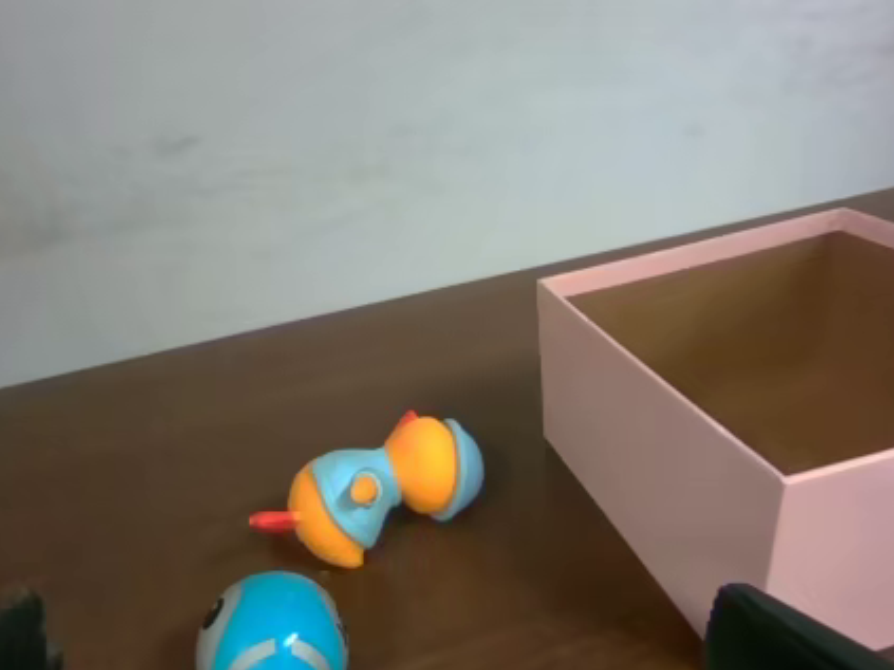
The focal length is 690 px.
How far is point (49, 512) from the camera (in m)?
0.434
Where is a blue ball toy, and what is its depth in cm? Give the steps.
Pixel: (271, 647)
Opposite edges: (195, 650), (347, 650)
Span in the image = 347 - 195 = 152 px
Physical span ≈ 5.8 cm
Distance = focal length · physical span / span in the image = 690 · 5.8 / 152 = 26.3 cm
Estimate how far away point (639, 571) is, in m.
0.318
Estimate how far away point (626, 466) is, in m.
0.316
